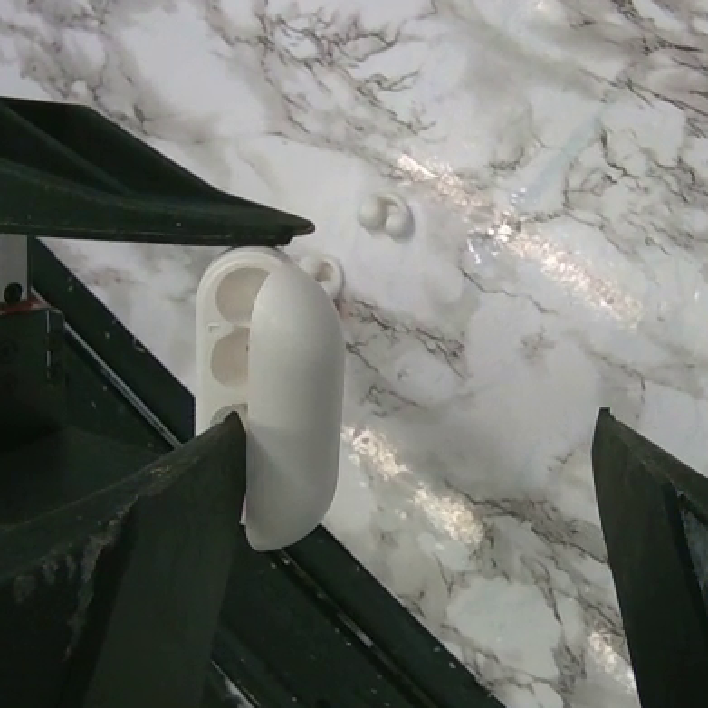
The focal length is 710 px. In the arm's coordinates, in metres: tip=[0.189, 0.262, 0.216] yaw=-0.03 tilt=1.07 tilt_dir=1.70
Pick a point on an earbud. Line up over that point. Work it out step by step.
Earbud: pixel (382, 212)
Spot straight below the gripper: (549, 456)
Error right in the picture ≈ -0.083 m
Error up in the picture ≈ 0.129 m
Picture right, in the arm's axes = (cos(yaw), sin(yaw)) = (cos(-0.03), sin(-0.03)) = (1.000, -0.030)
Picture up, in the arm's axes = (-sin(yaw), cos(yaw)) = (0.030, 1.000)
Move = error right × picture right + error up × picture up = -0.083 × (1.000, -0.030) + 0.129 × (0.030, 1.000) = (-0.079, 0.131) m
Goal = tip + move = (0.189, 0.262) + (-0.079, 0.131) = (0.110, 0.393) m
Length of the move = √((-0.079)² + 0.131²) = 0.153 m
Already lined up (within 0.02 m)? 0.153 ≥ 0.02, so no
